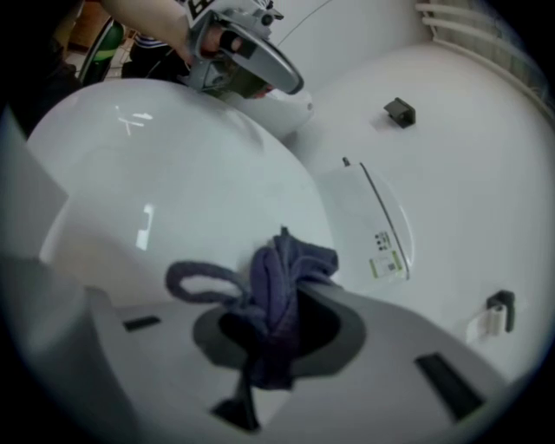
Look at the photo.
Input: How far away from the viewer does the point at (314,213) sit? (in cm)
Output: 26.4cm
Input: What's the difference between how far the cloth located at (282,264) is and how far the point at (292,336) is from the camera? (in cm)
Output: 3.5cm
Input: the point at (393,166) vs the point at (236,141), which is further away
Output: the point at (393,166)
Input: From the cloth located at (282,264), how far is the point at (236,141)? (in cm)
Output: 17.2cm
Input: At what distance from the camera does the point at (259,202) appear? (in cm)
Output: 15.5cm
